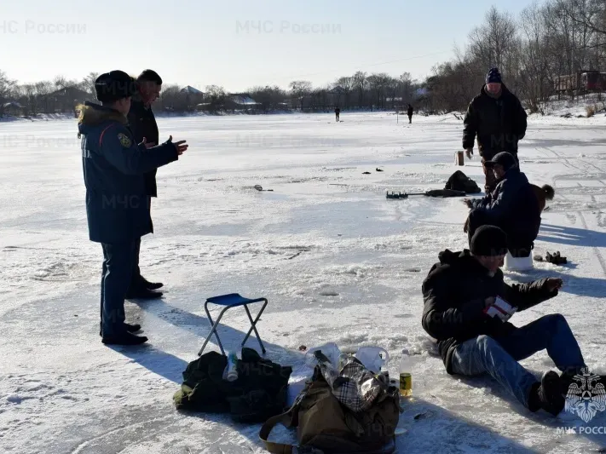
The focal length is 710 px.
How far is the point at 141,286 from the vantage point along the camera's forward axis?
6.29 metres

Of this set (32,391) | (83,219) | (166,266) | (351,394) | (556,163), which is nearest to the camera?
(351,394)

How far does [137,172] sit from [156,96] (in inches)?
57.1

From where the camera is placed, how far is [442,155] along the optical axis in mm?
20506

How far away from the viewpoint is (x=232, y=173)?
17.3m

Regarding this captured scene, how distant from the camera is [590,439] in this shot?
3.43 metres

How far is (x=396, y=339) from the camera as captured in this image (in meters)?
4.90

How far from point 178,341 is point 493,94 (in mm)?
5214

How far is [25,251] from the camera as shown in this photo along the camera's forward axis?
823cm

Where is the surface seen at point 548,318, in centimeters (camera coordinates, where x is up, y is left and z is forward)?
(-52, -141, 406)

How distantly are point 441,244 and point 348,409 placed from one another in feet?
15.9

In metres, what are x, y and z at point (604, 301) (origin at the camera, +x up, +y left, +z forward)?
(-0.60, -2.44, 5.70)

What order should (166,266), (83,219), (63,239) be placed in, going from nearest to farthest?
(166,266) → (63,239) → (83,219)

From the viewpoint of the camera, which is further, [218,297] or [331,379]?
[218,297]

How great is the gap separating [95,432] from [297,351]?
1.53 meters

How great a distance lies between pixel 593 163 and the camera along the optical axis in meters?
16.2

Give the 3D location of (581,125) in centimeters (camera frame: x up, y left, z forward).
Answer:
(569, -1564, 3959)

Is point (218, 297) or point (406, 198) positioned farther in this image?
point (406, 198)

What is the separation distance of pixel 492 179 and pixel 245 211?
417 cm

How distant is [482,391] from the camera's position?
404 centimetres

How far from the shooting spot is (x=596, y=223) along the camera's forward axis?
8.97 metres

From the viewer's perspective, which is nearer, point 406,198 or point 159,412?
point 159,412

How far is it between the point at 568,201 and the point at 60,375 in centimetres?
862
